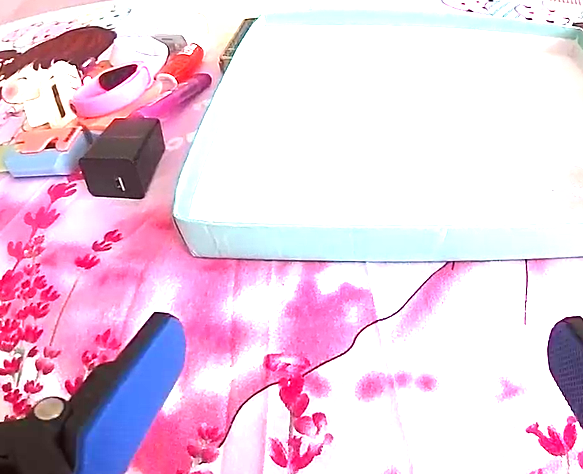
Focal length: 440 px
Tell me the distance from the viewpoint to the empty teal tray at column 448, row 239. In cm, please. 18.8 centimeters.
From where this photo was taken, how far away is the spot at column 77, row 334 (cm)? 19.7 centimeters.
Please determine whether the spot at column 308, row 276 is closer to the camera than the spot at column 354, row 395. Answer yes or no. No.
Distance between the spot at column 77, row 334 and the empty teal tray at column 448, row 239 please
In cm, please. 18.6 centimeters.
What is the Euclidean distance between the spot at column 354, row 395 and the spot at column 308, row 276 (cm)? 6.3 centimeters.
